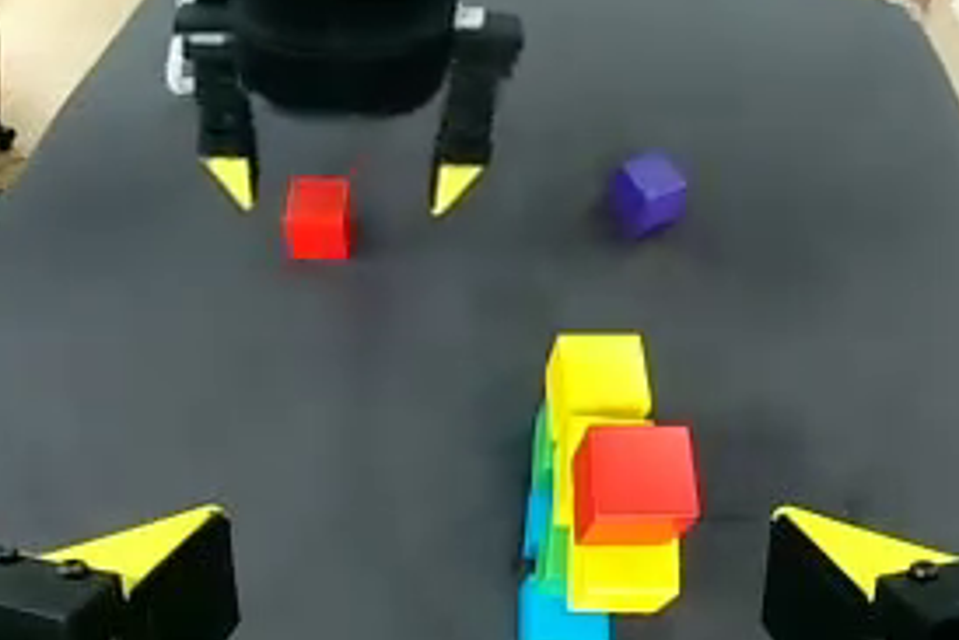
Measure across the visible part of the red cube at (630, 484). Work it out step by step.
Actual size: about 3.4 cm
Opposite edges: (575, 484), (694, 484)
Size in the image = 694 - 575 = 119 px
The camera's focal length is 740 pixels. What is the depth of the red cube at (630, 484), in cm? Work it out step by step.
Depth = focal length * actual size / size in the image = 740 * 3.4 / 119 = 21.1 cm
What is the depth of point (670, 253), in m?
0.41
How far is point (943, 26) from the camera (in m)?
2.12
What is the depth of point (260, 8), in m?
0.20
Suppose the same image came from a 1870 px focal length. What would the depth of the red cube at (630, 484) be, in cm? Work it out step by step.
Depth = focal length * actual size / size in the image = 1870 * 3.4 / 119 = 53.4 cm
